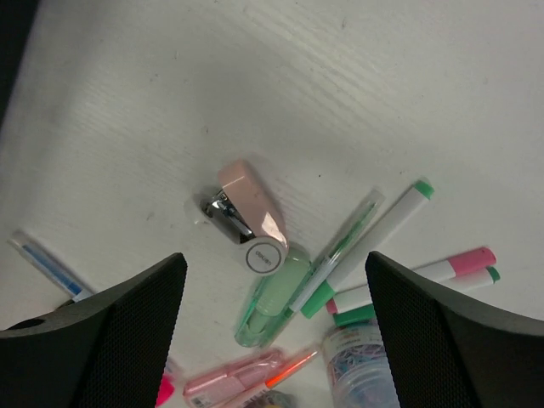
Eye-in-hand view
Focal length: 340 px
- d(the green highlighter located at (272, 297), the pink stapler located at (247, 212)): 3 in
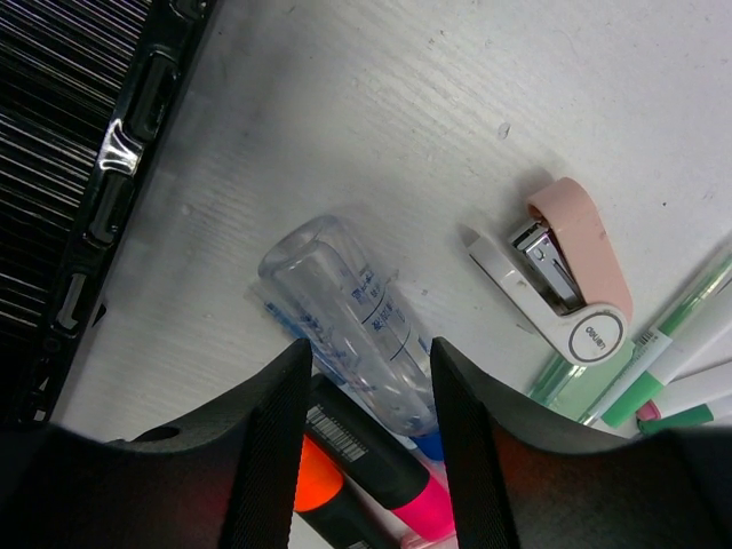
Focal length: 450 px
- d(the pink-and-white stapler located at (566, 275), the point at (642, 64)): 3 in
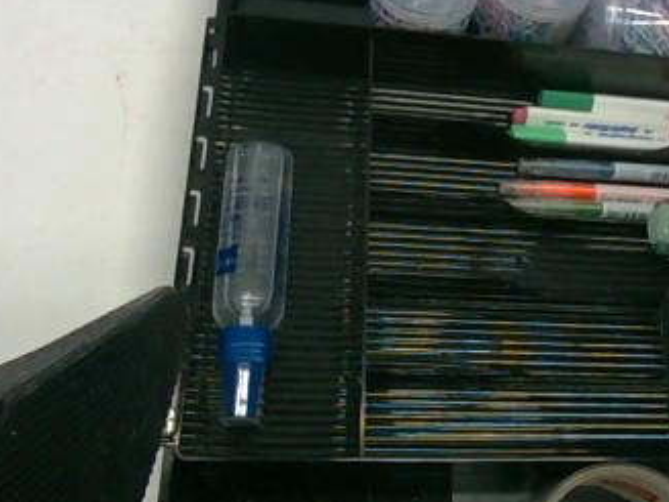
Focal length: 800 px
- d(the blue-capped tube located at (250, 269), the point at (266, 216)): 1 in
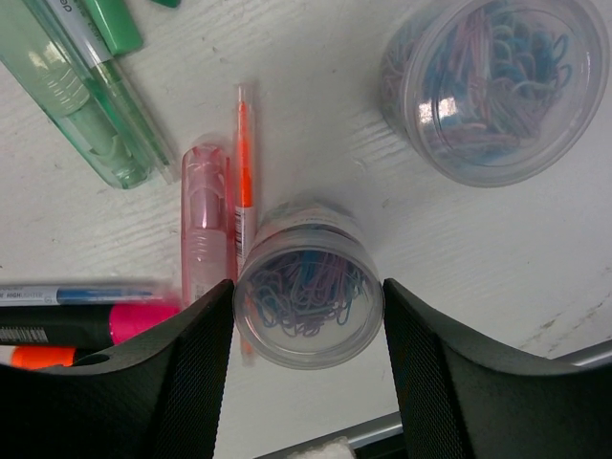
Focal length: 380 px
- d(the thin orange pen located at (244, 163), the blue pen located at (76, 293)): 4 in
